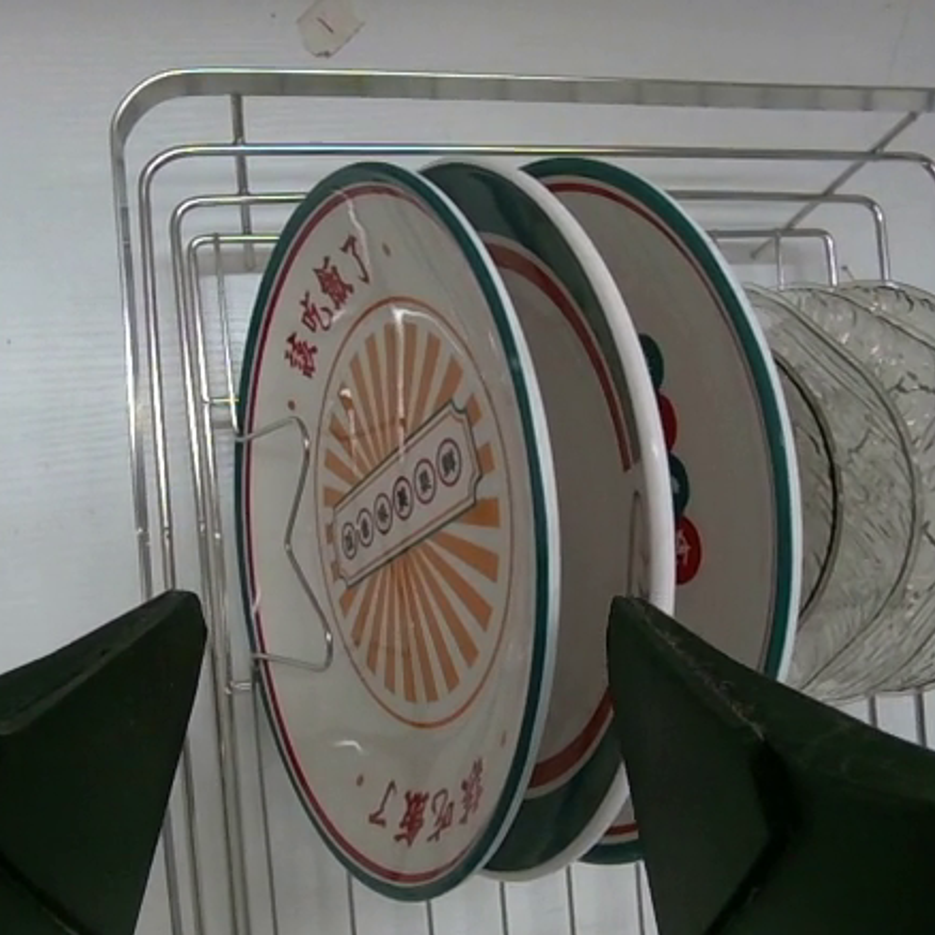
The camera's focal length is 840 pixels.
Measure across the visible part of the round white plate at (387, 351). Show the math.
Actual span ≈ 18.4 cm
Edges: (398, 169), (398, 897)
Apparent span = 897 - 169 = 728 px
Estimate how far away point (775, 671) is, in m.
0.167
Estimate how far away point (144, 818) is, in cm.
12.1
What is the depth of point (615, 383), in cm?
16.4
